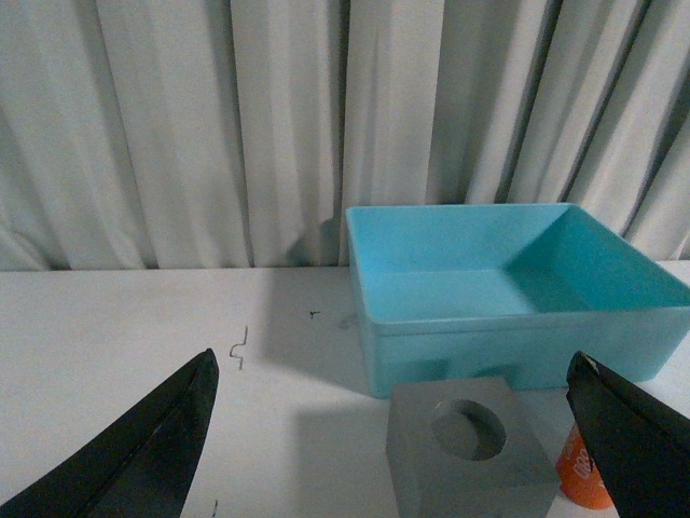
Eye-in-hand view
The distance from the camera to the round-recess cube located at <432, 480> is 0.263 m.
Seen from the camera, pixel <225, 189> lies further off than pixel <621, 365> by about 0.132 m.
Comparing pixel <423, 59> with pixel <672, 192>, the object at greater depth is pixel <672, 192>.
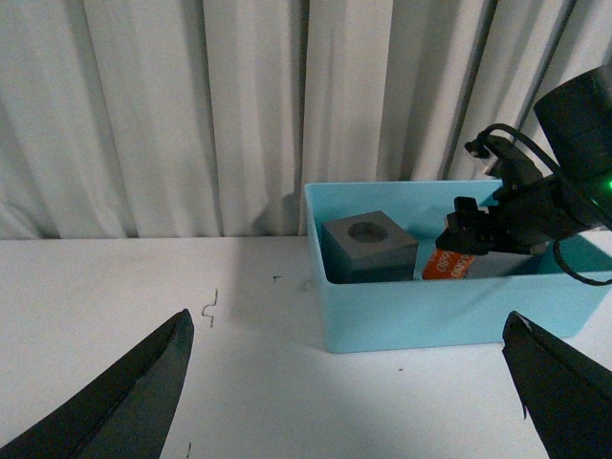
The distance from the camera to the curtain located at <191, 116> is 0.512 m.
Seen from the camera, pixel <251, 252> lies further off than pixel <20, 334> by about 0.150 m.
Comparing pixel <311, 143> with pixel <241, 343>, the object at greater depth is pixel <311, 143>.
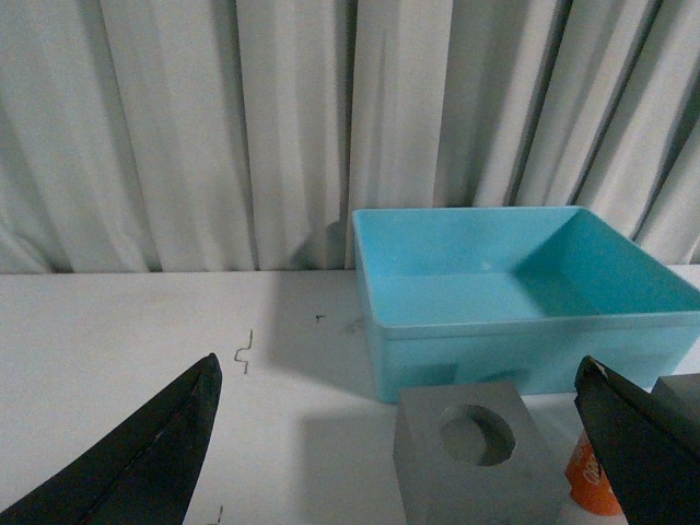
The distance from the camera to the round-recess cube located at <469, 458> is 0.292 m.
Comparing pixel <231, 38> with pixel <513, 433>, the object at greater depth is pixel <231, 38>.
